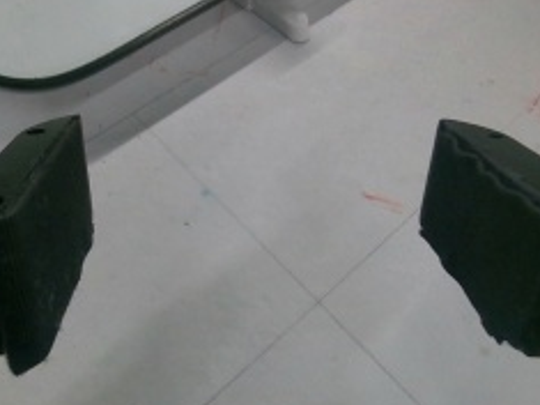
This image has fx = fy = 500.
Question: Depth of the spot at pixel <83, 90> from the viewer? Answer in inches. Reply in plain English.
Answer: Along the camera's viewing axis, the spot at pixel <83, 90> is 7.1 inches out.

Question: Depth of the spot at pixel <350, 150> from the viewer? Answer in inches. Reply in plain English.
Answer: Along the camera's viewing axis, the spot at pixel <350, 150> is 7.0 inches out.

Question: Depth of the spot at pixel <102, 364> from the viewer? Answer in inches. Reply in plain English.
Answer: Along the camera's viewing axis, the spot at pixel <102, 364> is 5.2 inches out.

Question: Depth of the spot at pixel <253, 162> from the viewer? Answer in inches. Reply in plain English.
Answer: Along the camera's viewing axis, the spot at pixel <253, 162> is 6.7 inches out.

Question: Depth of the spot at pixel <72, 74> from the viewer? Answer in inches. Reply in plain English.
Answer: Along the camera's viewing axis, the spot at pixel <72, 74> is 5.7 inches out.

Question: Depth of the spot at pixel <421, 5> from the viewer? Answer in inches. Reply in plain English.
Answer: Along the camera's viewing axis, the spot at pixel <421, 5> is 8.6 inches out.

